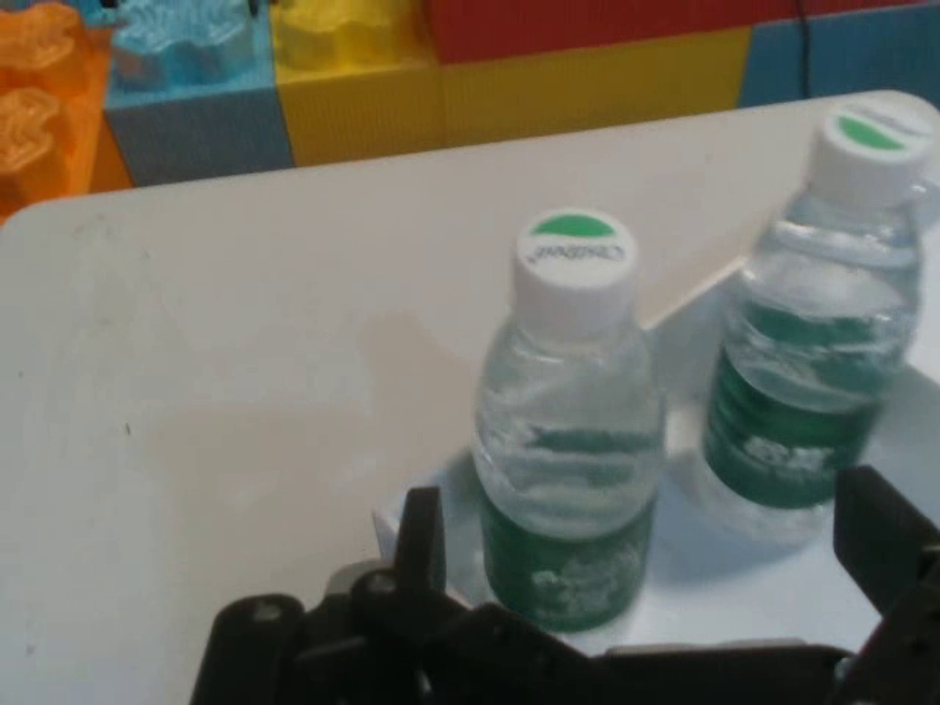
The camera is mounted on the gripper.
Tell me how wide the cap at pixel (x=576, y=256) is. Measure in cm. 2.9 cm
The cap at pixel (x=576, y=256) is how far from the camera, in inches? 8.7 in
